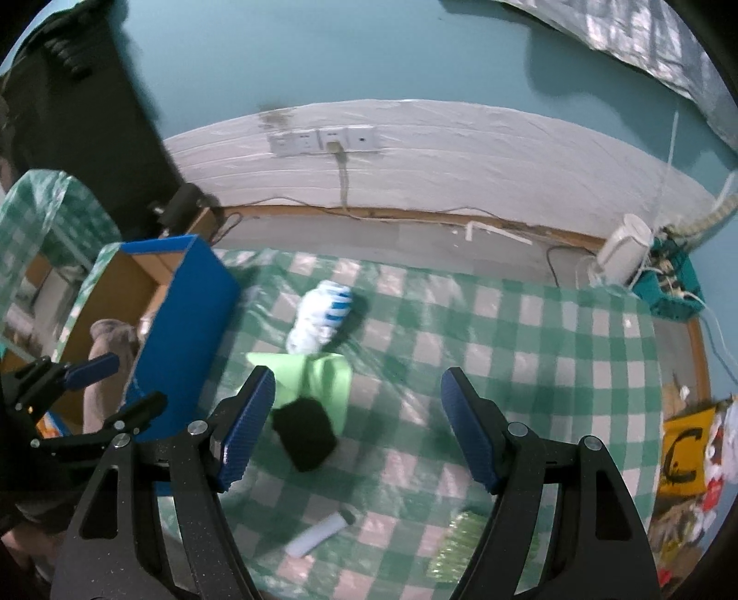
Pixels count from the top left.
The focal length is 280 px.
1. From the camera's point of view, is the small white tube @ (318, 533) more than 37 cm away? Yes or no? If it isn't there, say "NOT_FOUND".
No.
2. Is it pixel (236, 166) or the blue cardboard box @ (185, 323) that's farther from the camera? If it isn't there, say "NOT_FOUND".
Pixel (236, 166).
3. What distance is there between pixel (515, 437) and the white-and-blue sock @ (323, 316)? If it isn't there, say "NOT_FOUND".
23.6 cm.
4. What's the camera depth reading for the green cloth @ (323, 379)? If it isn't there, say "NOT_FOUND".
28.5 cm.
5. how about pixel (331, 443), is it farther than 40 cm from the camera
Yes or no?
No.
